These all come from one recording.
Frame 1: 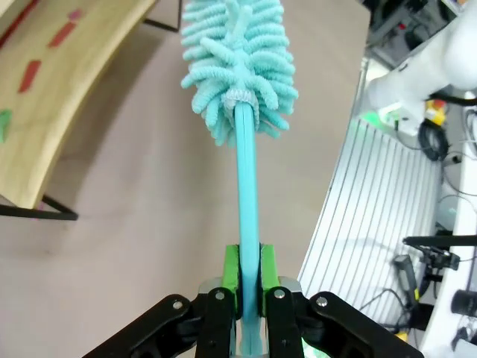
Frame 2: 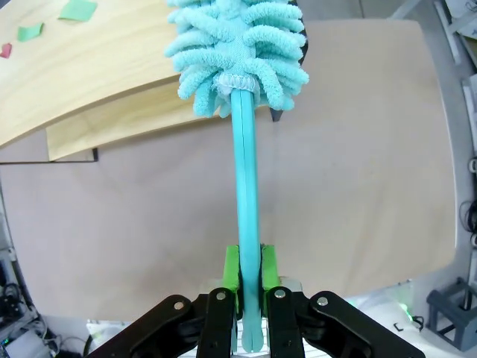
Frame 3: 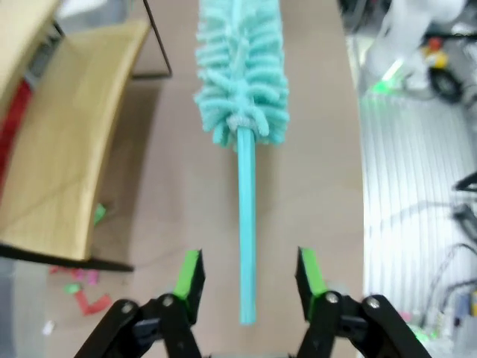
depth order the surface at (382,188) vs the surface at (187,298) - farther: surface at (382,188)
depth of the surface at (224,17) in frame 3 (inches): 7.0
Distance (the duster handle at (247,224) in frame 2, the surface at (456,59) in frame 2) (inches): 79.0
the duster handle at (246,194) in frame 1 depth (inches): 5.1
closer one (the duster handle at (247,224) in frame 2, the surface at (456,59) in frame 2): duster handle at (247,224) in frame 2
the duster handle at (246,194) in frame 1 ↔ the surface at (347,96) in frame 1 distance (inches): 20.1
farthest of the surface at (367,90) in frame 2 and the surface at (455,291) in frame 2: surface at (455,291) in frame 2
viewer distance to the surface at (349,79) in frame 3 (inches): 20.9
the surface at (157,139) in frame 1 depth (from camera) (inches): 17.3
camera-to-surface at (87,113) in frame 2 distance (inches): 14.7
